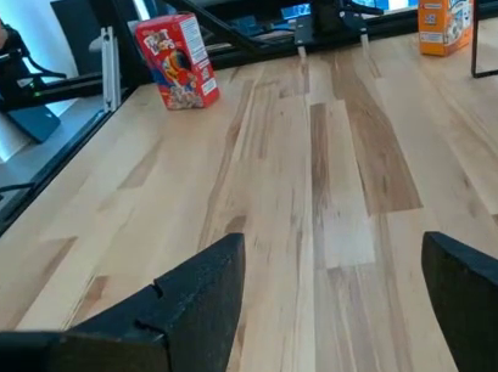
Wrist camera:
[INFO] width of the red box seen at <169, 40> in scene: 0.083 m
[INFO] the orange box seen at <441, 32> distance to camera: 0.538 m
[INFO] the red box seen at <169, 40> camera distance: 0.526 m
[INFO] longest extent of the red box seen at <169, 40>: 0.126 m
